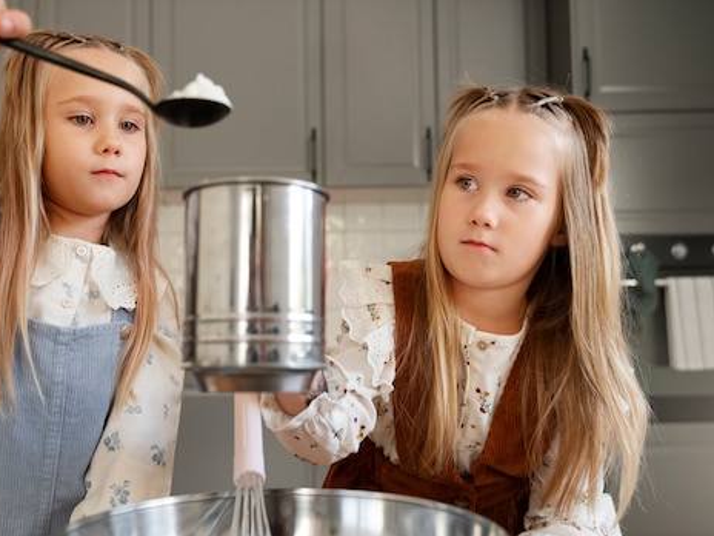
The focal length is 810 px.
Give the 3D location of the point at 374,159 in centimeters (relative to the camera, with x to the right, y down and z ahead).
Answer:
(5, -32, 238)

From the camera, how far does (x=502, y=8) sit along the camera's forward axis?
2.45 m

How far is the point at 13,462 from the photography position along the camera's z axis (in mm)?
805

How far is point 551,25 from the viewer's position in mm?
2422

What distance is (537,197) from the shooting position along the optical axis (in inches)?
34.6

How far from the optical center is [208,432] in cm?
95

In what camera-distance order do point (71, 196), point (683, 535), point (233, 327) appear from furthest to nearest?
point (683, 535) > point (71, 196) > point (233, 327)

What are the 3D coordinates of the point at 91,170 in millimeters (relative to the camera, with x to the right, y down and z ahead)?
(-271, -100, 813)

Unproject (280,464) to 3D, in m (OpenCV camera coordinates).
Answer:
(-0.09, 0.24, 0.98)

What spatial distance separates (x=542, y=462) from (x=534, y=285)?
218 mm

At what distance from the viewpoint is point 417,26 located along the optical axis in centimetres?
242

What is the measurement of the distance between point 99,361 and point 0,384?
3.9 inches

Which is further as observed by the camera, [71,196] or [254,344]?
[71,196]

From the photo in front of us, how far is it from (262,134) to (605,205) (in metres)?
1.54

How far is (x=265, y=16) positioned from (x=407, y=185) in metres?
0.65

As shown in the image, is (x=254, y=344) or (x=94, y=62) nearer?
(x=254, y=344)

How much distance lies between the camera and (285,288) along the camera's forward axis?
40 cm

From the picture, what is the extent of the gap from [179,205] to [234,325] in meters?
2.32

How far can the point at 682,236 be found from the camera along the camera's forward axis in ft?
7.08

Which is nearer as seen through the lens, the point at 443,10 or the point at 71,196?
the point at 71,196

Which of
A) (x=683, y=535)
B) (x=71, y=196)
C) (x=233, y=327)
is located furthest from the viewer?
(x=683, y=535)

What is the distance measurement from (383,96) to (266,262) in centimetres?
207

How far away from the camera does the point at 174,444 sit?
91cm
